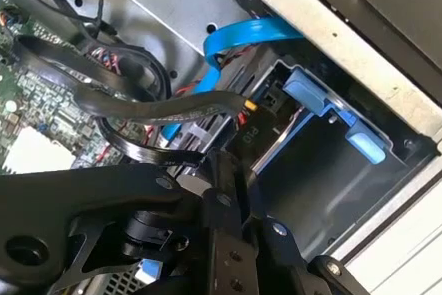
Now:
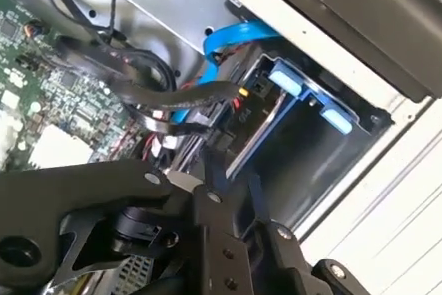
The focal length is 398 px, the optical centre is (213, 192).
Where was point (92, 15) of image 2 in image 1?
[78, 4]
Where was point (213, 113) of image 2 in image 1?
[212, 126]
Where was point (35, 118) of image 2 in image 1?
[11, 118]
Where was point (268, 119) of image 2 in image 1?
[279, 139]
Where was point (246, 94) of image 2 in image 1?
[254, 108]
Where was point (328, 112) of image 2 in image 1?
[356, 136]
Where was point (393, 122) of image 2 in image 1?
[439, 153]
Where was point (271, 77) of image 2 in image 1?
[286, 89]
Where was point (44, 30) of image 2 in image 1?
[21, 19]
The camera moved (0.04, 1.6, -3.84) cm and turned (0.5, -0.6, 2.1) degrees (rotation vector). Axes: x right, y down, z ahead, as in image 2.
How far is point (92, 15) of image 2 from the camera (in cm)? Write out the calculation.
Match in image 1: (78, 4)
Lens distortion: small
Without the rotation = (78, 4) rotated by (-0.5, 0.6, -2.1) degrees = (76, 14)
Disparity in x = 76 - 92 = -16 px
Pixels from centre = 76 - 213 = -137 px
Depth = (focal length * move right - pixels from centre * move ahead) / disparity = (398 * 0.04 - (-137) * (-3.84)) / (-16) = (15.92 - 526.08) / (-16) = -510.16 / (-16) = 31.9 cm
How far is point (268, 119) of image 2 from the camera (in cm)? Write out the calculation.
Match in image 1: (279, 139)
Lens distortion: small
Without the rotation = (279, 139) rotated by (-0.5, 0.6, -2.1) degrees = (281, 140)
Disparity in y = 140 - 119 = 21 px
Pixels from centre = 140 - 192 = -52 px
Depth = (focal length * move down - pixels from centre * move ahead) / disparity = (398 * 1.6 - (-52) * (-3.84)) / 21 = (636.8 - 199.68) / 21 = 437.12 / 21 = 20.8 cm
